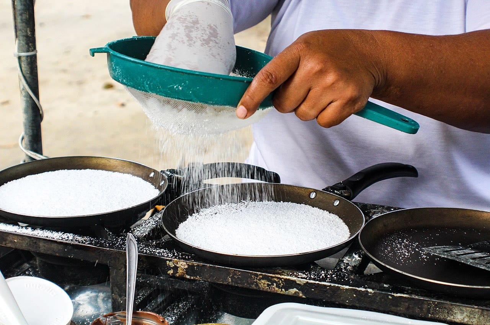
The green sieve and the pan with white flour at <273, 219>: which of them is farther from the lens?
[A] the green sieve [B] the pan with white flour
[B]
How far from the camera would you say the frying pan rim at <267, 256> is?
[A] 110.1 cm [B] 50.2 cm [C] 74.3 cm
[C]
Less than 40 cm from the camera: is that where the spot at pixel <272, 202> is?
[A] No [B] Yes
[A]
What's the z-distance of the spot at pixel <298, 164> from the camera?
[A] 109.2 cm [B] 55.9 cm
[A]
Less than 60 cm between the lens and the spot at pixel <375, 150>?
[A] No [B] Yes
[A]
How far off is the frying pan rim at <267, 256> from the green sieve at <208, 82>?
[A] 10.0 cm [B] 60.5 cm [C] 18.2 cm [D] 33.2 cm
[C]
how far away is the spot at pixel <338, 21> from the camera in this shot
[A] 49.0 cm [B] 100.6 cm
[B]
